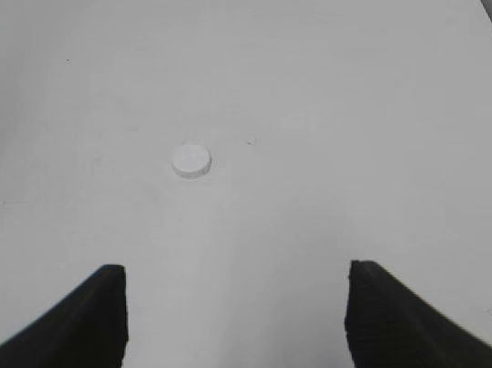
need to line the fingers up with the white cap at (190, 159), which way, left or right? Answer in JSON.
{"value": "left"}
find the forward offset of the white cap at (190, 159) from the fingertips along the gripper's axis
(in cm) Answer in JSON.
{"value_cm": 33.5}
